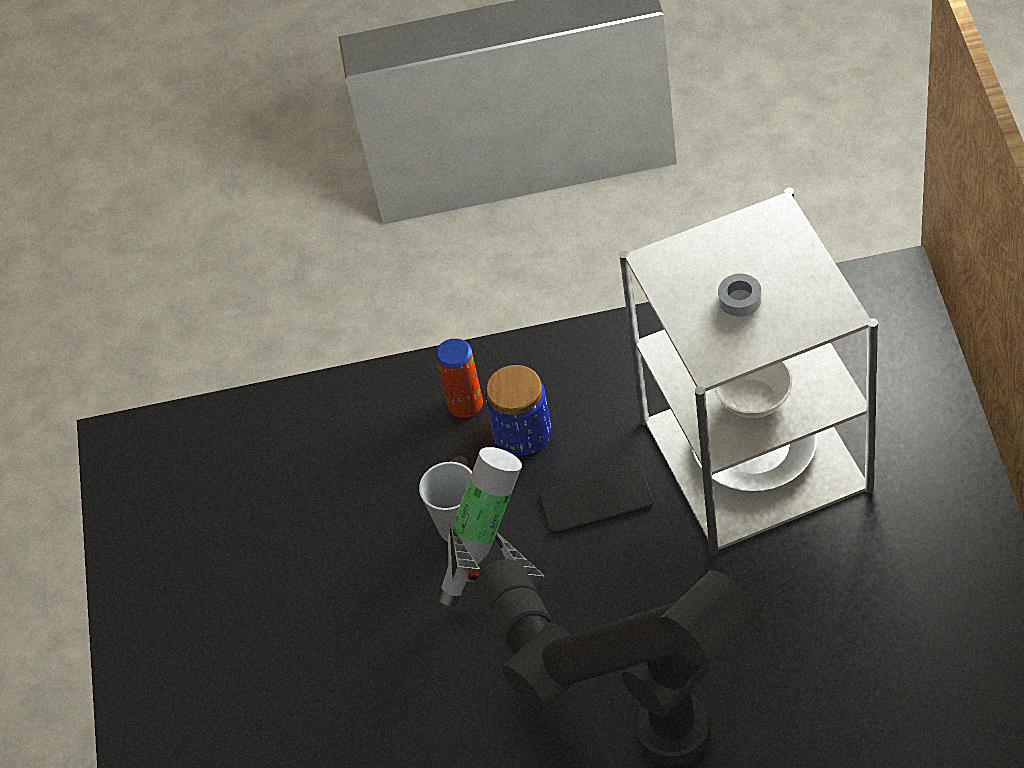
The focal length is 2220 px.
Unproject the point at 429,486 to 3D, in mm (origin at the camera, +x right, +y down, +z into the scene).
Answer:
(-116, 144, 3117)

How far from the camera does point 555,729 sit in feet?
9.733

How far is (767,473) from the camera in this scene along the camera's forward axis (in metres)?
3.147

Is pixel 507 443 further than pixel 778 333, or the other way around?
pixel 507 443

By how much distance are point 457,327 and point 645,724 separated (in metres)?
1.690

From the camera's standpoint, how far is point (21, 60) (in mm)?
5088

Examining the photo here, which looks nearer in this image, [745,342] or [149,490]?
[745,342]

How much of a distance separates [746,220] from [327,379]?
75.4cm

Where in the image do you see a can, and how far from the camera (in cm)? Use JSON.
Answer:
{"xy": [459, 377], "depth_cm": 319.7}

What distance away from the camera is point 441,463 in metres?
3.108

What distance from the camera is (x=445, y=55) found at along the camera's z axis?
430.9 cm

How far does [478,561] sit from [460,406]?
1.029 ft

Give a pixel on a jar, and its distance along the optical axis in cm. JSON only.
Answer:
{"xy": [518, 410], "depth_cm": 314.0}

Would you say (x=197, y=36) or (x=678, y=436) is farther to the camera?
(x=197, y=36)

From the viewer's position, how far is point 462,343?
3195 millimetres

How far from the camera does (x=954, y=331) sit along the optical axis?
326.9 cm

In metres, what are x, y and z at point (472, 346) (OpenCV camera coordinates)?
(-0.060, -0.057, 3.359)

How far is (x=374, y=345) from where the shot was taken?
4.482m

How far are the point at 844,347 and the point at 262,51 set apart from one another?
2148 millimetres
